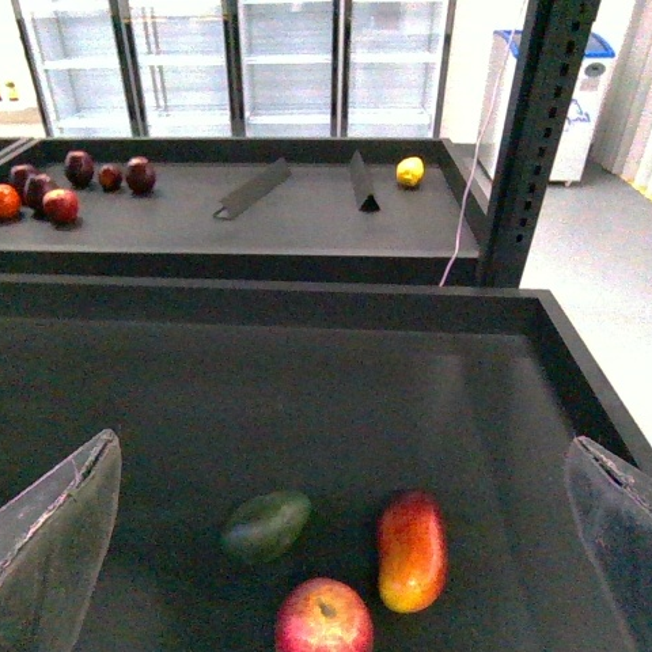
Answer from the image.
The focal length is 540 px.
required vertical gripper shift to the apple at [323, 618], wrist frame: Down 32.7 cm
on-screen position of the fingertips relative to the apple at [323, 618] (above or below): Above
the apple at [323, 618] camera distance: 41.3 cm
